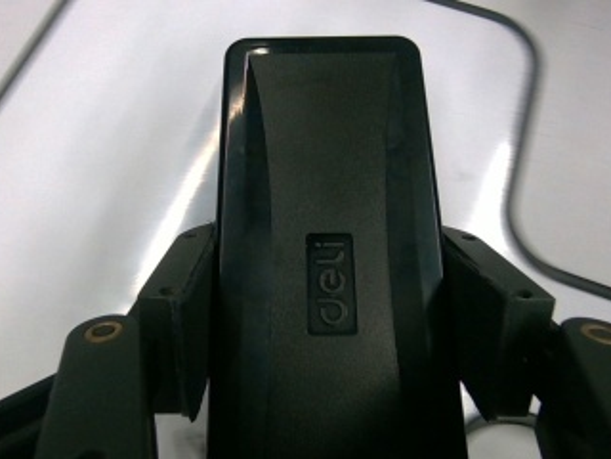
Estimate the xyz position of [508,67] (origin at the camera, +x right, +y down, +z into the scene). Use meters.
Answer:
(0.067, -0.054, 0.140)

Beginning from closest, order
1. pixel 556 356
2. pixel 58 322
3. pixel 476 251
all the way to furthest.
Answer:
pixel 556 356 < pixel 476 251 < pixel 58 322

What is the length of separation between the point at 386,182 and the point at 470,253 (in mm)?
21

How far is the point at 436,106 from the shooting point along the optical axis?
0.14 m

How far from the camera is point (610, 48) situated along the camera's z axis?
14.8cm

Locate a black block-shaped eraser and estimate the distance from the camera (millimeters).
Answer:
(327, 192), 85 millimeters

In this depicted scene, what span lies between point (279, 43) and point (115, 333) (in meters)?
0.07

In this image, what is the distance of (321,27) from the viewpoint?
5.64 inches

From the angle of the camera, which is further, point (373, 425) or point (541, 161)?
point (541, 161)

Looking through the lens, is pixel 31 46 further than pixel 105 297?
Yes

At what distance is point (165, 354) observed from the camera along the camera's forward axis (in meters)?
0.07

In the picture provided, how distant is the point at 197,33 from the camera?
142mm

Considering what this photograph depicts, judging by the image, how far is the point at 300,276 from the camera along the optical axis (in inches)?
3.16

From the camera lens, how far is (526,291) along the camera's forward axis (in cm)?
6.6

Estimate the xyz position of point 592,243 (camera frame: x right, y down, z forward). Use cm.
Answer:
(8.5, 0.4, 12.5)

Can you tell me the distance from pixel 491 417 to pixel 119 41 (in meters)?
0.15

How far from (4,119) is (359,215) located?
0.407 feet

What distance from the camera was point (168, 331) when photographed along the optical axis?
6.4cm
